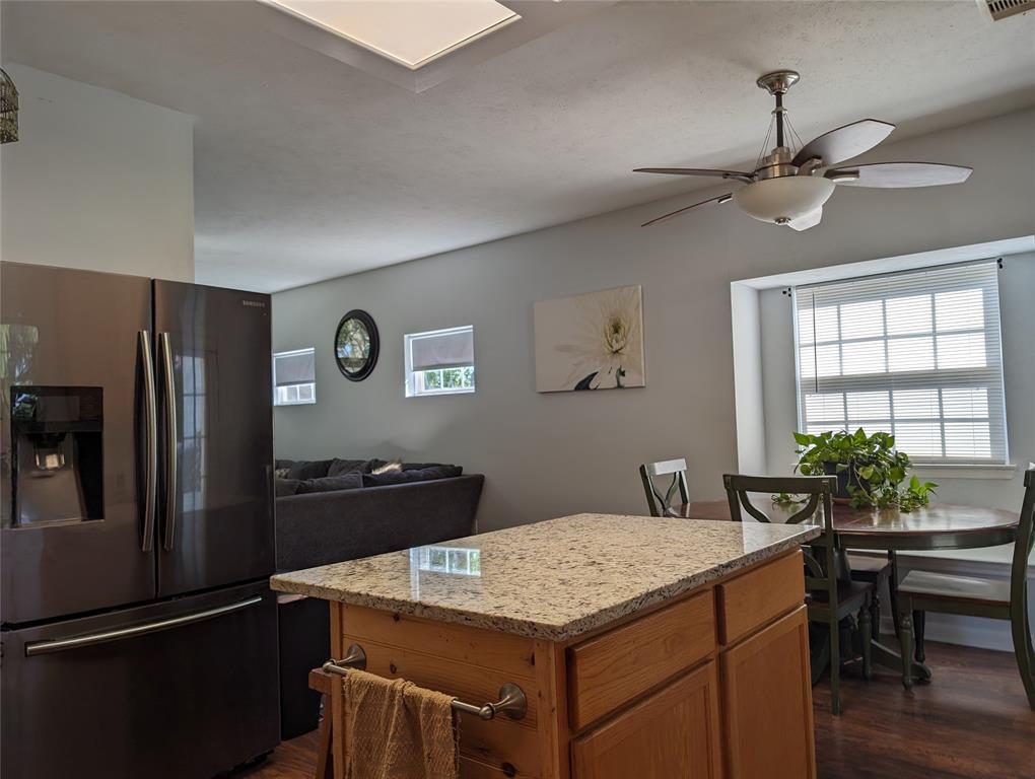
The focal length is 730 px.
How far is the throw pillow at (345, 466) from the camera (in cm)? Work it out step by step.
Opposite edges: (329, 467), (367, 467)
True span: about 32.3 cm
Span in pixels = 367 - 329 = 38 px
Distance = focal length * true span / span in pixels = 730 * 32.3 / 38 = 620.5 cm
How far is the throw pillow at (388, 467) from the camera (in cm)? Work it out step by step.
Opposite edges: (370, 473), (402, 466)
True span: about 25.9 cm
Span in pixels = sqrt((402 - 370)^2 + (473 - 466)^2) = 33 px
Distance = focal length * true span / span in pixels = 730 * 25.9 / 33 = 572.9 cm
